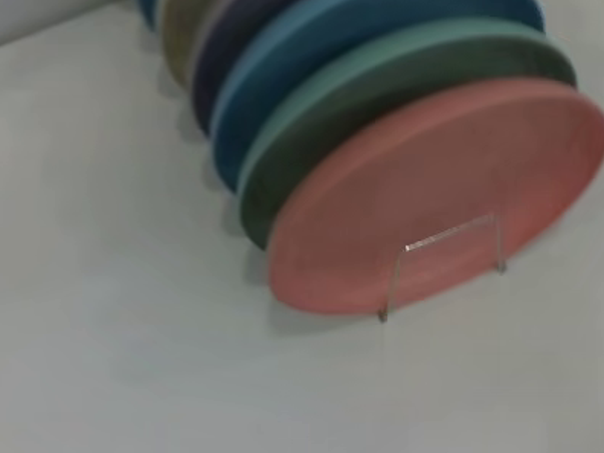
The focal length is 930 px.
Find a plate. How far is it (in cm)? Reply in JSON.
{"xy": [508, 151], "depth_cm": 49.6}
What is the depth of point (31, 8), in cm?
62.6
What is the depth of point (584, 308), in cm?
59.2
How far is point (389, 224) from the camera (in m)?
0.53
